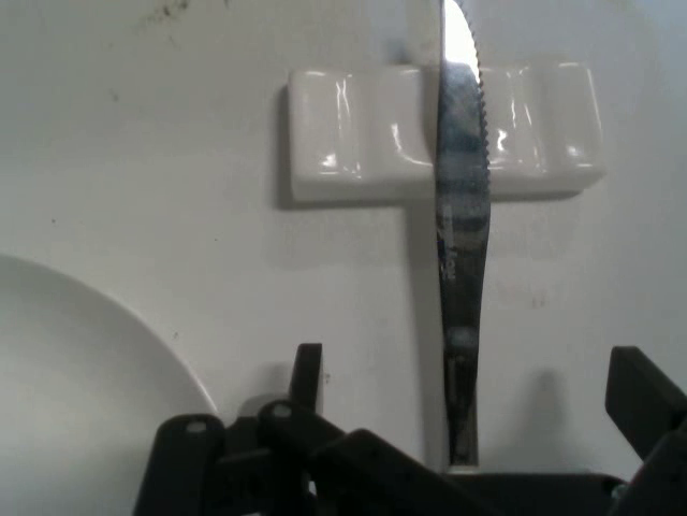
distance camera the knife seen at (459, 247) 0.212 m
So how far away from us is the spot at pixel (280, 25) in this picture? 0.231 m
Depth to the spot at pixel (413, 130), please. 0.210 m
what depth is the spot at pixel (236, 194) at 0.220 m
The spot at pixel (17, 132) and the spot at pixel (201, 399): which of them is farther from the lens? the spot at pixel (17, 132)
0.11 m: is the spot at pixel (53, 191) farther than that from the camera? yes
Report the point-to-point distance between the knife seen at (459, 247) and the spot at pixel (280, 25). 0.101 m
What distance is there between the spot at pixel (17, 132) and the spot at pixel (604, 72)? 0.206 m
